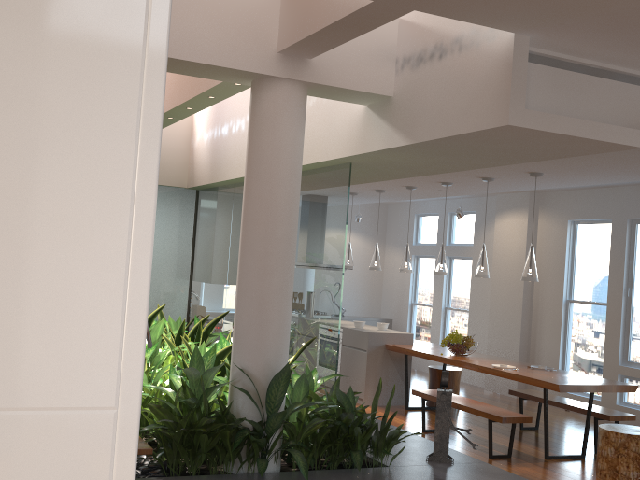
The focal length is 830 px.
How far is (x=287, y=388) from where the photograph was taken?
4.55 metres

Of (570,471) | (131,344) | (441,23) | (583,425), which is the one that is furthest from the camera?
(583,425)

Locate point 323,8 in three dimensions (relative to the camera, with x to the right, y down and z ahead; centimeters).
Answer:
(2, -114, 410)

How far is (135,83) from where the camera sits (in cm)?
110

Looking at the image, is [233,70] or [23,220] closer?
[23,220]

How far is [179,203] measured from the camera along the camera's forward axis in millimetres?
8881

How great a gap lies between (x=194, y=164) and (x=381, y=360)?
10.0 feet

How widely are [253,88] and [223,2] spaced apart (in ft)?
1.68

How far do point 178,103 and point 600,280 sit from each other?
5.87 metres

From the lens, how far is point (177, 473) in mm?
4510

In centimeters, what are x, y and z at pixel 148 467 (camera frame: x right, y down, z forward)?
(-95, 126, 458)

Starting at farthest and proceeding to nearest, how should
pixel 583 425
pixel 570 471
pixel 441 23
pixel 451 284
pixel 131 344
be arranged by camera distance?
pixel 451 284
pixel 583 425
pixel 570 471
pixel 441 23
pixel 131 344

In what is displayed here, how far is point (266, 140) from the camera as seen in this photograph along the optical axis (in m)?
4.66

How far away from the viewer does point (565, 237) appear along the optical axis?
408 inches

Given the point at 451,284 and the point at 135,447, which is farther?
the point at 451,284

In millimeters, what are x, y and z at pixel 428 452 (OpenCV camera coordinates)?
(708, 1390, 5409)

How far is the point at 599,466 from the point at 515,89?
3.92m

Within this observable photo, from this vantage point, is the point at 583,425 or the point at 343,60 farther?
the point at 583,425

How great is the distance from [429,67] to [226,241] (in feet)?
12.5

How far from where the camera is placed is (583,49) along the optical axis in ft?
13.5

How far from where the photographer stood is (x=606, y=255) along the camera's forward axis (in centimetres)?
987

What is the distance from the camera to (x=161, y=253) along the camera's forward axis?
879 cm

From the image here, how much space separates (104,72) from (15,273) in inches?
11.1
